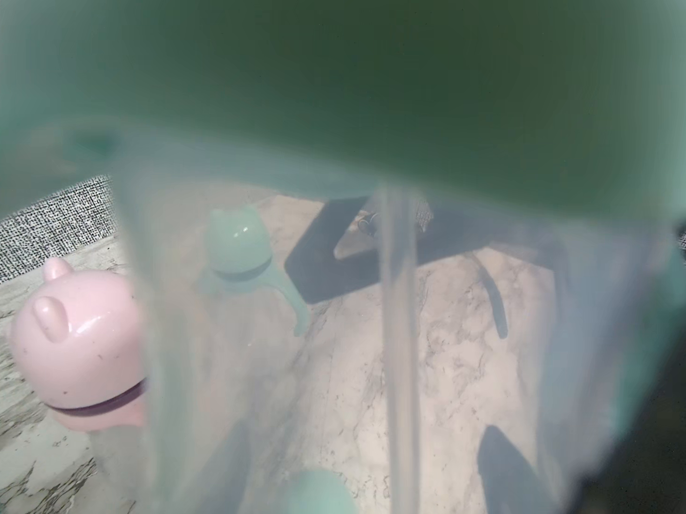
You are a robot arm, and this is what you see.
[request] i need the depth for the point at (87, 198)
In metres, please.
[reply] Depth: 0.506 m.
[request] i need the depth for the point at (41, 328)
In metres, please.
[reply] Depth: 0.152 m.
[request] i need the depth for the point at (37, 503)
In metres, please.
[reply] Depth: 0.241 m.
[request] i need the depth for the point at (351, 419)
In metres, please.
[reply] Depth: 0.242 m.
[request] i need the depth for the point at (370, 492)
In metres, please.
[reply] Depth: 0.217 m.
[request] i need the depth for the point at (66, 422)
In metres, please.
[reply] Depth: 0.171 m.
